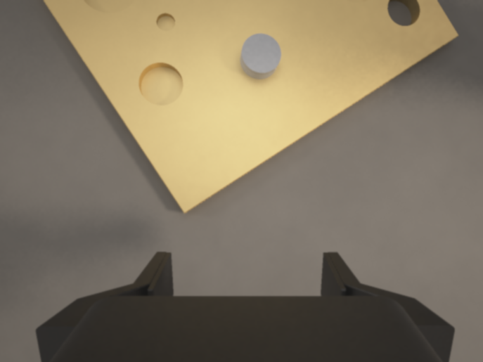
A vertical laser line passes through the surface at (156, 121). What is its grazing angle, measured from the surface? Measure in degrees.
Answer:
Roughly 90°.
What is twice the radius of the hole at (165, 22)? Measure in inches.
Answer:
Roughly 0.4 in.
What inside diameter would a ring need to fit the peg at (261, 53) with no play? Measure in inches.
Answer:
Roughly 0.9 in.
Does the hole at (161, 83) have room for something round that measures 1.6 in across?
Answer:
No.
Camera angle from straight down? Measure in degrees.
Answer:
Roughly 6°.
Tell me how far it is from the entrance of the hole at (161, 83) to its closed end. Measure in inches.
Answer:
Roughly 0.3 in.
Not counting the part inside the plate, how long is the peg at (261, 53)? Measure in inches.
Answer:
Roughly 0.4 in.
